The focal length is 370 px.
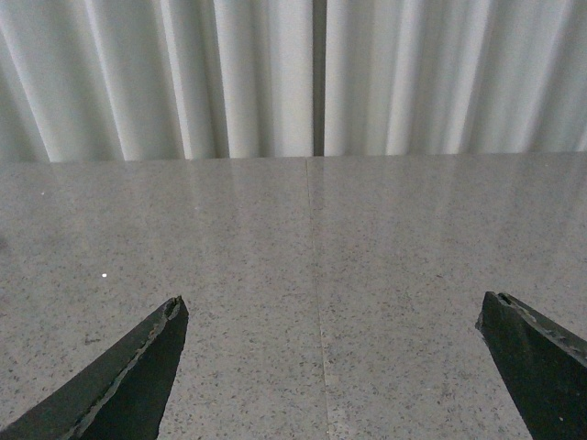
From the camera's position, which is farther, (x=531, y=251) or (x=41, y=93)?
(x=41, y=93)

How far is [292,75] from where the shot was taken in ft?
2.053

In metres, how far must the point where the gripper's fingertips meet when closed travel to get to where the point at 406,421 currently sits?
0.188

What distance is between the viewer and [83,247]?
1.404 feet

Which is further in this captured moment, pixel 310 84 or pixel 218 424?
pixel 310 84

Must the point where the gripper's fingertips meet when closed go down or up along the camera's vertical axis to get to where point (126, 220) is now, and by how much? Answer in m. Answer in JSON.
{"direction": "up", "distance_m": 0.028}

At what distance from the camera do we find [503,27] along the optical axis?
606mm

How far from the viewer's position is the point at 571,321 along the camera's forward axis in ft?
1.038

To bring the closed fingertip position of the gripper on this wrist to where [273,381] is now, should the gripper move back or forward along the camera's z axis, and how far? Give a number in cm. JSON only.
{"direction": "forward", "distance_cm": 16.6}

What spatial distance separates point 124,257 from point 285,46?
0.424m

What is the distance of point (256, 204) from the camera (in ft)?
1.700

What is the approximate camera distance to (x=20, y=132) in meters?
0.705

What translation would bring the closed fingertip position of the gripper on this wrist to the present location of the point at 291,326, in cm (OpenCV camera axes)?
(-1.0, 6.6, 21.4)

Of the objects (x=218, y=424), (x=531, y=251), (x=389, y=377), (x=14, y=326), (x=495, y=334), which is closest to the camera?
(x=495, y=334)

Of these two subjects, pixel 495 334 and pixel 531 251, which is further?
pixel 531 251

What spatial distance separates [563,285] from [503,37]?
0.465 meters

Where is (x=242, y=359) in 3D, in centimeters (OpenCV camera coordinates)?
(-4.0, 10.6, 28.4)

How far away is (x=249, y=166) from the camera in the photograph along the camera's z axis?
2.137 ft

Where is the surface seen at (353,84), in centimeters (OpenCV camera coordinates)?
(10.5, -24.6, 64.2)

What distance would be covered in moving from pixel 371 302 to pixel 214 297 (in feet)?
0.485

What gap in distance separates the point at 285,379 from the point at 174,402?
79 mm

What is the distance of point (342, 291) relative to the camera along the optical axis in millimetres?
355

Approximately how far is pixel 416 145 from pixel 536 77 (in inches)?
8.83

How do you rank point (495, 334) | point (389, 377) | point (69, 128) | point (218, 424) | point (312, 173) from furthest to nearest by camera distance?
point (69, 128)
point (312, 173)
point (389, 377)
point (218, 424)
point (495, 334)

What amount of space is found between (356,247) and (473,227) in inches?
6.24

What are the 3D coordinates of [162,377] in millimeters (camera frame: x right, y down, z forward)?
(-31, 36, 85)

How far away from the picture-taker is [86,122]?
699 mm
